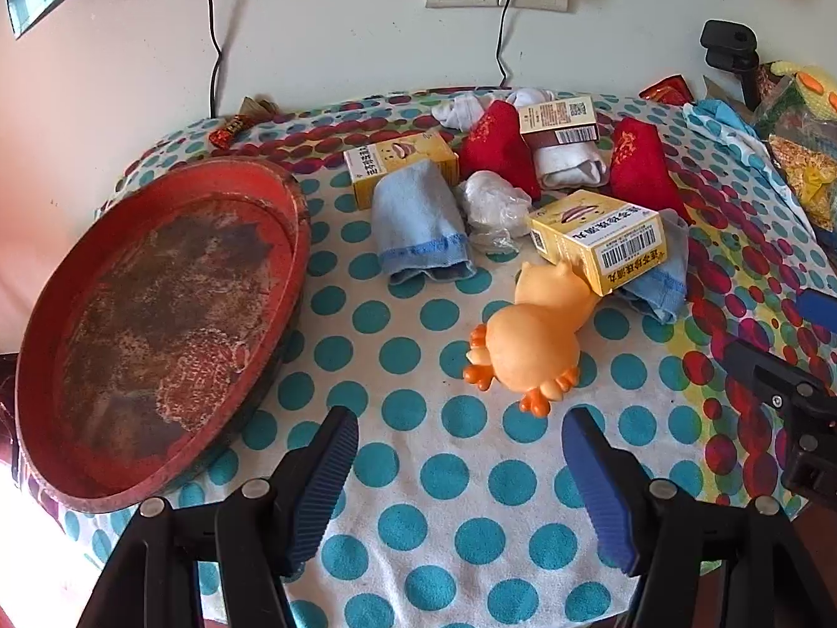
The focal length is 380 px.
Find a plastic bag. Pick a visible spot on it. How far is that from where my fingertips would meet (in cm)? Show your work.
Where the fingertips would meet: pixel (457, 408), depth ~ 13.1 cm
Plastic bag: pixel (494, 208), depth ~ 24.9 cm
Forward = object depth - fingertip depth = 24.9 - 13.1 = 11.8 cm
Right of the fingertips ~ 2.4 cm
Down from the fingertips ~ -10.2 cm
Total distance = sqrt(forward**2 + right**2 + down**2) = sqrt(11.8**2 + 2.4**2 + (-10.2)**2) = 15.8 cm
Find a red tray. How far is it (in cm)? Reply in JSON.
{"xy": [151, 334], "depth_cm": 22.6}
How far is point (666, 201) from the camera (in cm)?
25.3
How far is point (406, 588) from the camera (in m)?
0.15
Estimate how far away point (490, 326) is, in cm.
19.2
